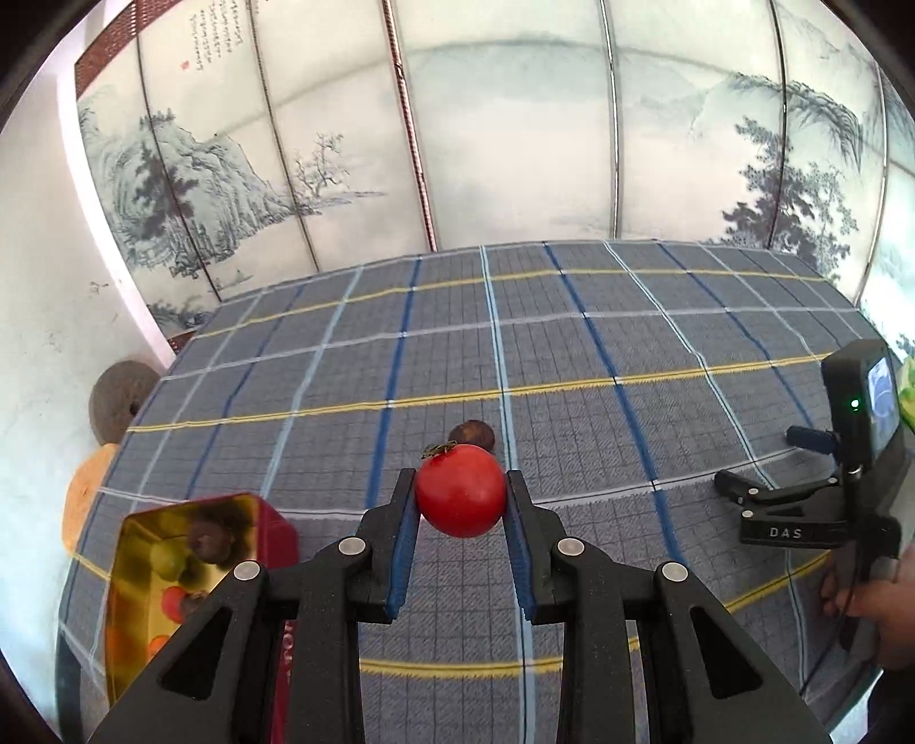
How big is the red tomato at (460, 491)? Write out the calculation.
Physical size ~ 2.9 cm
Edge pixels: (460, 444), (460, 537)
Apparent size = 537 - 444 = 93 px
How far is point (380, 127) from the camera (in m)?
0.68
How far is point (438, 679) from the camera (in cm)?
15.2
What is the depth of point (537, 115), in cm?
62.5
